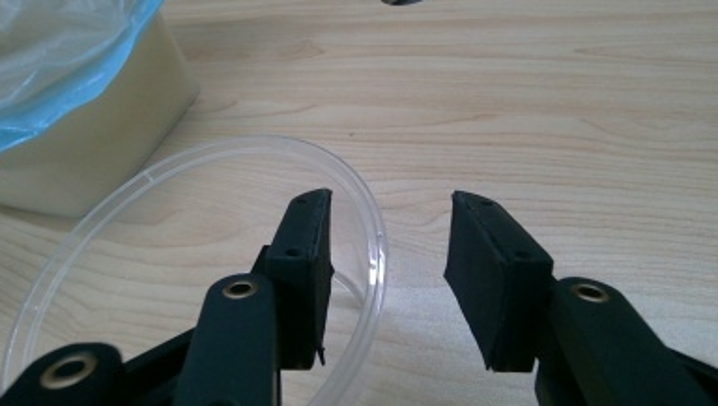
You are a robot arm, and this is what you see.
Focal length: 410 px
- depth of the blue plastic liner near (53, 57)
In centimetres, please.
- 19.6 centimetres
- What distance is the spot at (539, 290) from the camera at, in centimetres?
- 7.4 centimetres
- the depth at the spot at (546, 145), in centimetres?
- 20.9 centimetres
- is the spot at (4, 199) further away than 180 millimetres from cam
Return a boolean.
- true
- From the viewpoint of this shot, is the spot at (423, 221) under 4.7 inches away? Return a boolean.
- false
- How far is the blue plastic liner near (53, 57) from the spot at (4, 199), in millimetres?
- 112 millimetres
